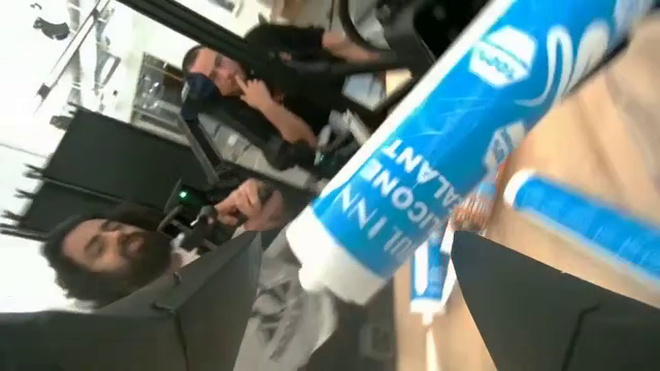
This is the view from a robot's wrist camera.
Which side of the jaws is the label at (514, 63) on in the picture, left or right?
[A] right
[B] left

[A]

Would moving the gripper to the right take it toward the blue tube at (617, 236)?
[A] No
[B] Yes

[B]

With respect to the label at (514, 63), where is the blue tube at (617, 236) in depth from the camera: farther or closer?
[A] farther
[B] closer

[A]

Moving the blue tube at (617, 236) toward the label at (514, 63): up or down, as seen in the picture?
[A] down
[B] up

[B]

